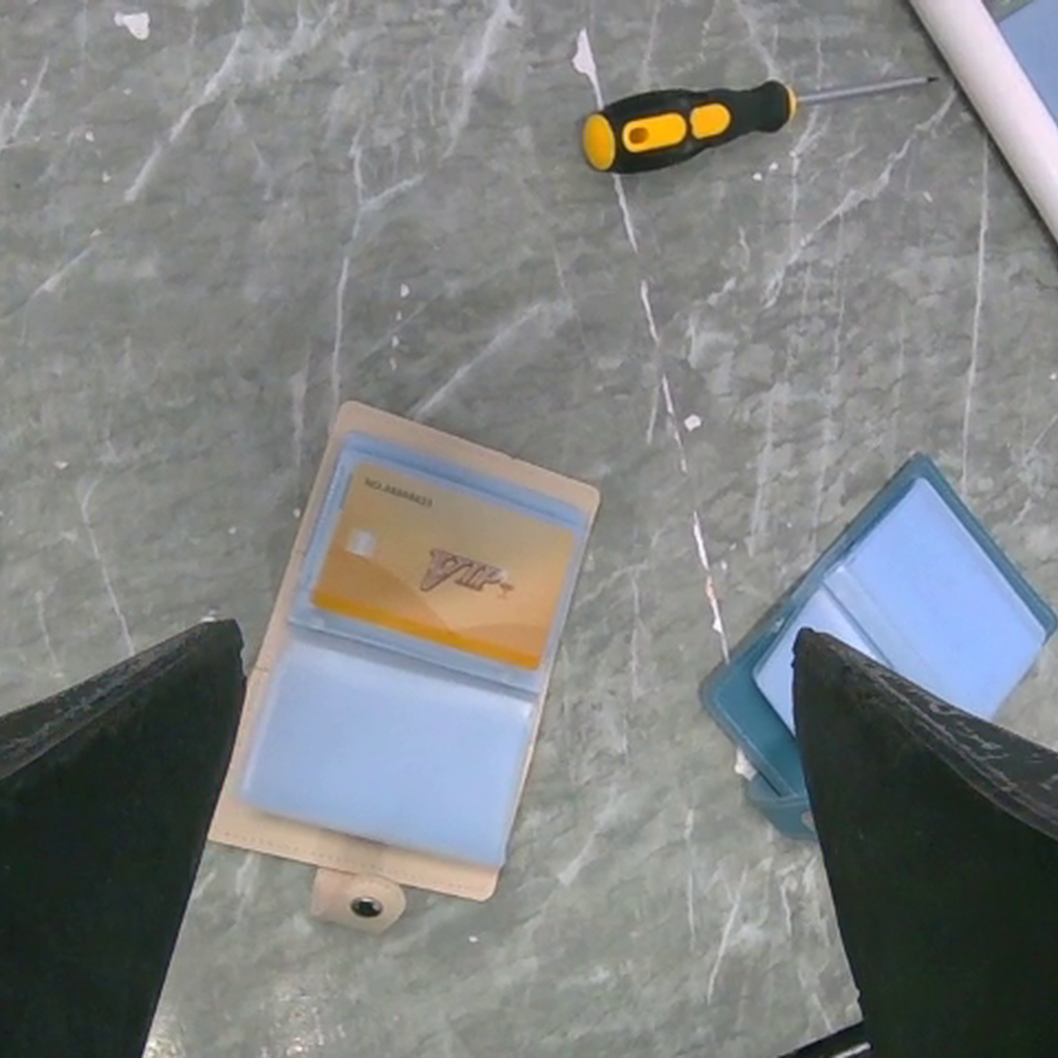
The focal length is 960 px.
the gold credit card max extent:
8.7 centimetres
width of the gold credit card:
5.6 centimetres
range to the gold credit card:
34.7 centimetres
the yellow-and-black screwdriver at column 649, row 131 to the gold credit card at column 441, row 563 dist:
19.1 centimetres
the yellow-and-black screwdriver distance to camera:
37.8 centimetres
